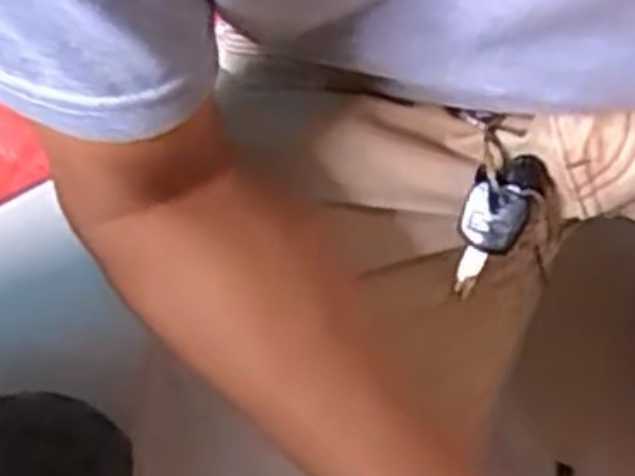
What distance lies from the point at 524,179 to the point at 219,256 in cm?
15.2

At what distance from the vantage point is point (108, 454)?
2.422 ft

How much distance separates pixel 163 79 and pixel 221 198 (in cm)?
8.1

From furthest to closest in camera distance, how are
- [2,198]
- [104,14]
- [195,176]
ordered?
[2,198] → [195,176] → [104,14]

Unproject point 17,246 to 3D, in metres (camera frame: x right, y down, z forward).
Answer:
(-0.235, 0.007, 0.817)

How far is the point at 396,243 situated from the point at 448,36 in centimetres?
11.3

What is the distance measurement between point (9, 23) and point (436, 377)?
23.2 centimetres

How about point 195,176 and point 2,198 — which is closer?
point 195,176

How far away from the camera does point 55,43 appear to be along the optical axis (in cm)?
32.2

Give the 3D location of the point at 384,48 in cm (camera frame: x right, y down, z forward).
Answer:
(2.7, -7.7, 42.9)

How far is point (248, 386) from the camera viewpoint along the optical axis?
0.404m

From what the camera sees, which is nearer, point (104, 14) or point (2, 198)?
point (104, 14)

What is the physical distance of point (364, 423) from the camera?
0.400 m

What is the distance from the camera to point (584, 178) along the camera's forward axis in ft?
1.565

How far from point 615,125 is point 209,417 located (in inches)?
8.56

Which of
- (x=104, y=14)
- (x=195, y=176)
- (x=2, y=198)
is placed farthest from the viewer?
(x=2, y=198)

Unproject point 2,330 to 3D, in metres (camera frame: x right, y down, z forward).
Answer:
(-0.244, 0.071, 0.808)

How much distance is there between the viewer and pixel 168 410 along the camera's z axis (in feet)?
1.606

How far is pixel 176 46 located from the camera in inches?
13.30

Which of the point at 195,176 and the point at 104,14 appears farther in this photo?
the point at 195,176

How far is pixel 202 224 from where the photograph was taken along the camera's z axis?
16.12 inches

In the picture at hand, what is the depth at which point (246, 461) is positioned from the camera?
0.457 meters

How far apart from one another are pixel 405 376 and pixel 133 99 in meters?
0.162
